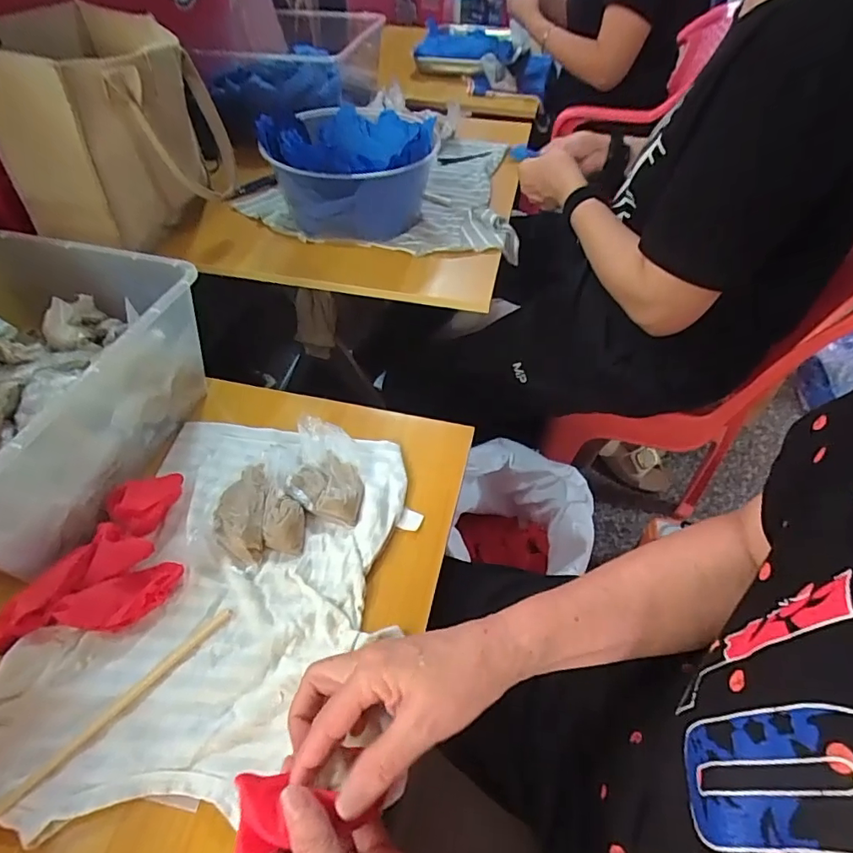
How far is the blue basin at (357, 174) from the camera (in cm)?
68.9
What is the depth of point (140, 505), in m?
0.430
